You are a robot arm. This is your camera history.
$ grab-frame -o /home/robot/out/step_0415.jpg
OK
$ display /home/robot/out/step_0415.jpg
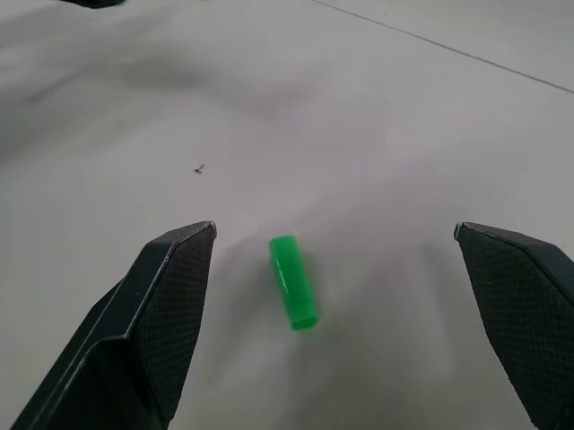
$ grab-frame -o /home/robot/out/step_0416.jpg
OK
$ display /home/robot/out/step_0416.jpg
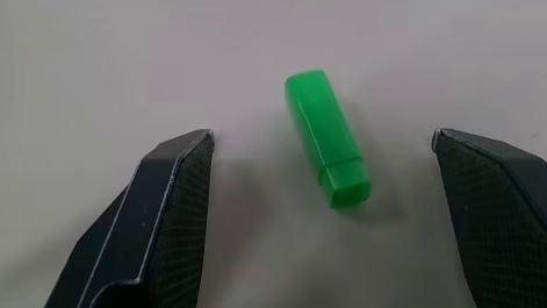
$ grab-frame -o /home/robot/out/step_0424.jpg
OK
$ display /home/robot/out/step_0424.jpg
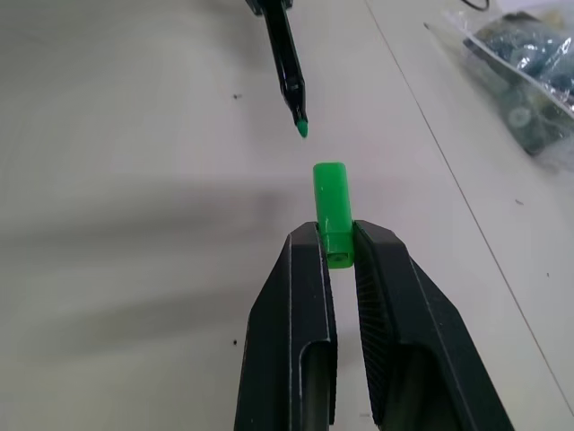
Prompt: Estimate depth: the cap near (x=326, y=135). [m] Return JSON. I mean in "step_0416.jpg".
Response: {"estimate_m": 0.098}

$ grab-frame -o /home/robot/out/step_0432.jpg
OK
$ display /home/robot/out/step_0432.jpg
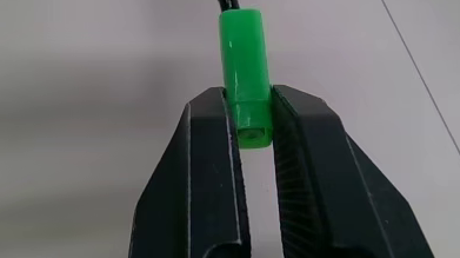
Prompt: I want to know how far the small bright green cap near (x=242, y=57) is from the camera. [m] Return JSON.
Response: {"estimate_m": 0.103}

